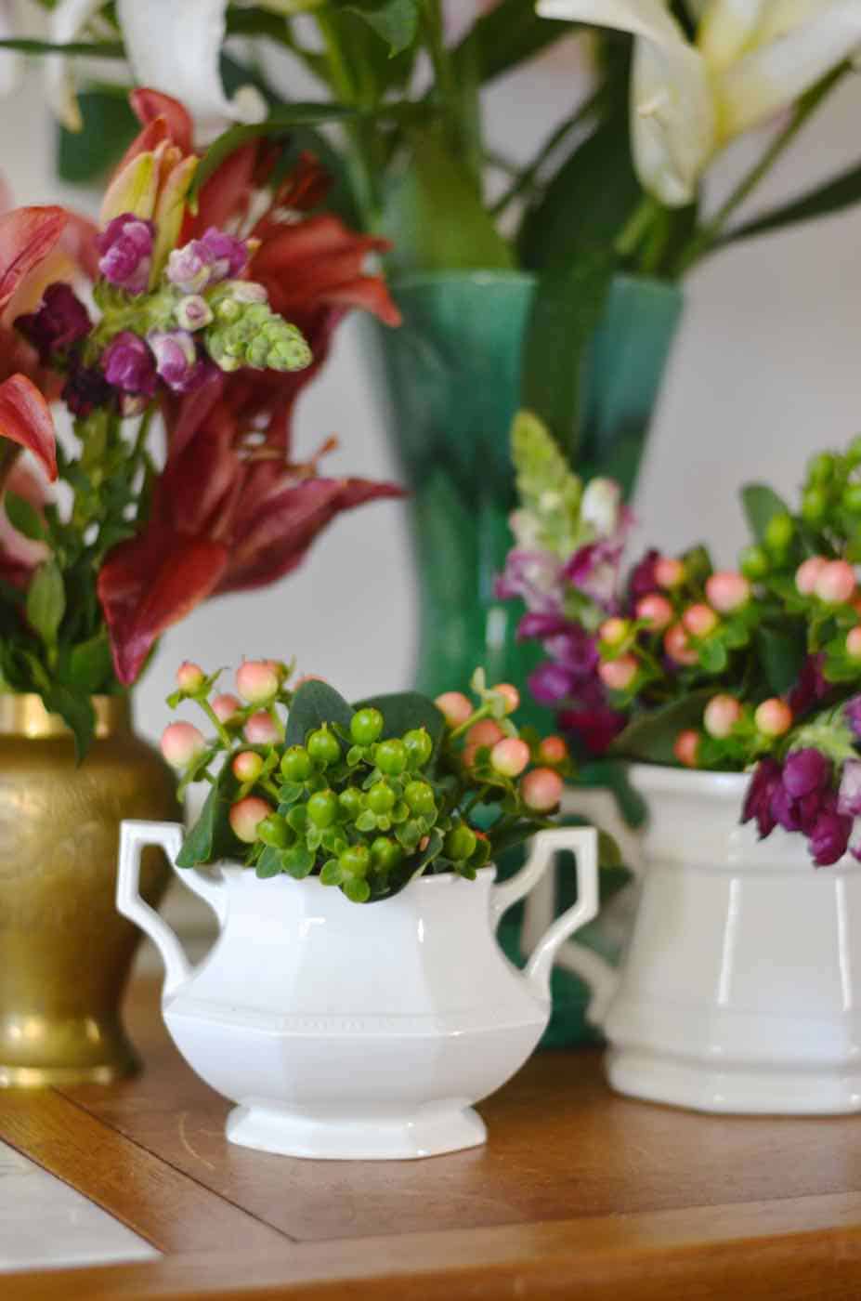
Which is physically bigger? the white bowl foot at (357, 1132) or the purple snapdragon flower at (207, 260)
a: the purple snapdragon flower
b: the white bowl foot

b

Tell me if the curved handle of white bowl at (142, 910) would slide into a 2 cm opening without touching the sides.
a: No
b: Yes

a

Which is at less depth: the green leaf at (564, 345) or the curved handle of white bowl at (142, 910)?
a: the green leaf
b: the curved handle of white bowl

b

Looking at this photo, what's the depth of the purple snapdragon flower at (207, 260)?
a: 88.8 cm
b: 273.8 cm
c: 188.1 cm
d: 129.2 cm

a

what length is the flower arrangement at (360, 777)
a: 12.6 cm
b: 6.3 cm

a

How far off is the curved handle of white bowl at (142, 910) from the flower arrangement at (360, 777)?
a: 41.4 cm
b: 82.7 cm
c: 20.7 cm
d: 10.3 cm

d

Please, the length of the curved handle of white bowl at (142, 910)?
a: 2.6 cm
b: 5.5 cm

b

